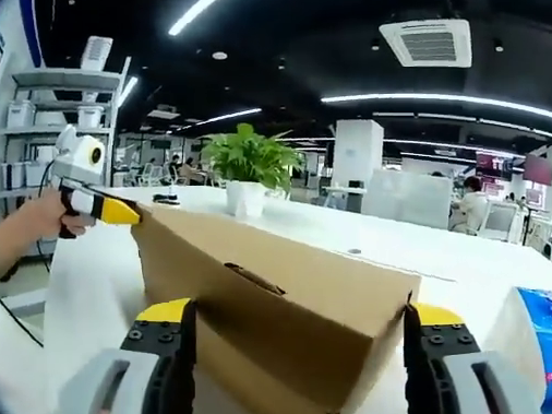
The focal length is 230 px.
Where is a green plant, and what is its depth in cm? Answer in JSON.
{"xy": [243, 156], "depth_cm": 74.9}
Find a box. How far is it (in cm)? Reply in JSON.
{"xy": [299, 328], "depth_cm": 8.2}
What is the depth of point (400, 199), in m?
1.072
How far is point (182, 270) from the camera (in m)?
0.141
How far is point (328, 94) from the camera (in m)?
4.073
